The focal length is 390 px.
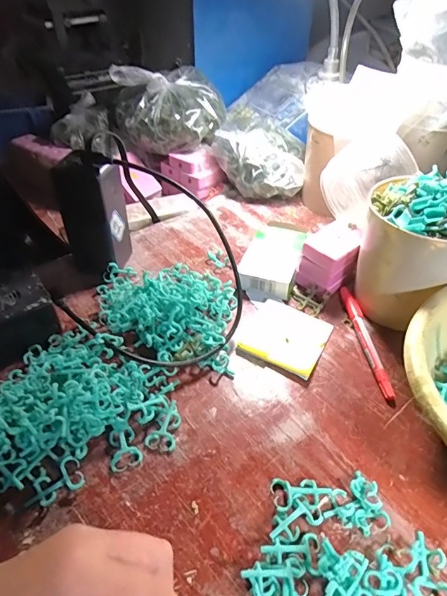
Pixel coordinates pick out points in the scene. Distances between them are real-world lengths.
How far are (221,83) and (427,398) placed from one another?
0.63 meters

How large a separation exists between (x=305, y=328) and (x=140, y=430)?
19.0cm

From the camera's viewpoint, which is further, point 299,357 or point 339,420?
point 299,357

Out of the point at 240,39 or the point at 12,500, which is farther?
the point at 240,39

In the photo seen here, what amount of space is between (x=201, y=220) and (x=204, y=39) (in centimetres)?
29.6

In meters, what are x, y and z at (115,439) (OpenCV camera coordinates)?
(-0.085, 0.112, 0.310)

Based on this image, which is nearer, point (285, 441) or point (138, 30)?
point (285, 441)

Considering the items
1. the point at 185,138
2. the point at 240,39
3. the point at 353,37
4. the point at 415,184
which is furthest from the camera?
the point at 353,37

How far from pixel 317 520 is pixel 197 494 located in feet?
0.28

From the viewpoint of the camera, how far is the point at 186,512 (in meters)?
0.28

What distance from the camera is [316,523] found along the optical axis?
0.888 ft

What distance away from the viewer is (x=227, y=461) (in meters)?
0.30

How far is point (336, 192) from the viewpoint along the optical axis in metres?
0.46

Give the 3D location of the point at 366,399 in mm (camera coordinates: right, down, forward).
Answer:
(126, 90, 347)

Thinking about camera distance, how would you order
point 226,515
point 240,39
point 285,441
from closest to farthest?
point 226,515, point 285,441, point 240,39

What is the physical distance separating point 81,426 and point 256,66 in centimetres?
67.7

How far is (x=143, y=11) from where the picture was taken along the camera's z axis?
27.20 inches

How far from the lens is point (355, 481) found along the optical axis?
0.936 ft

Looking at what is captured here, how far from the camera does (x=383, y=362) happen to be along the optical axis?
1.228ft

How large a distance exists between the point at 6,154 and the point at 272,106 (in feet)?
1.59

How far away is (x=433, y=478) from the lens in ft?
0.98

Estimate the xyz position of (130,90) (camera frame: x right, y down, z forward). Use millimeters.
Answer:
(-135, -304, 574)

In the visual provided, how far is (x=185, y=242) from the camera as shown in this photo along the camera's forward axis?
20.18 inches
